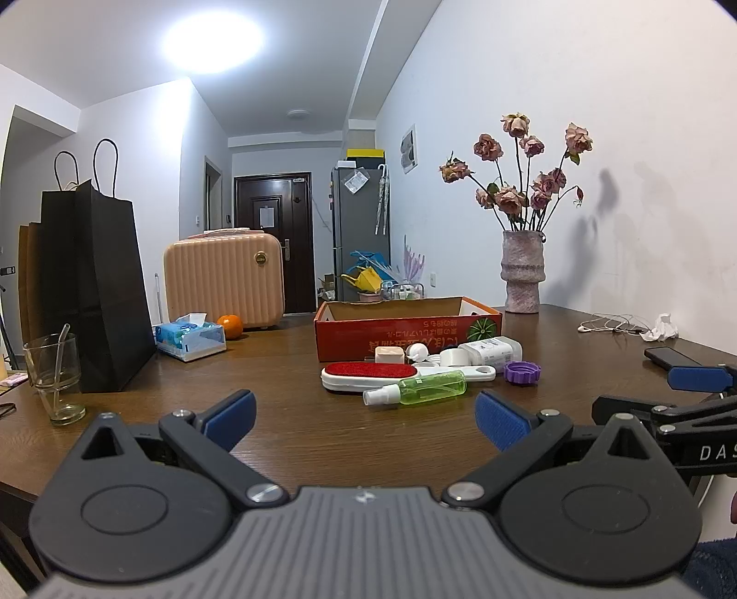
- Quick one: depth of the spot at (508, 154)? Report lengths in cm.
= 125.1
- Which one's further back, the spot at (224, 392) or the spot at (363, 471)?
= spot at (224, 392)
- Need the closer of the spot at (298, 223) and the spot at (292, 423) to the camera.
= spot at (292, 423)
- I need to know which is nearer the camera, the spot at (351, 425) or the spot at (349, 87).
= spot at (351, 425)
- If you stretched a string from the spot at (292, 423) straight to the spot at (363, 471), how long would it be? Report lengths in cm.
= 12.0
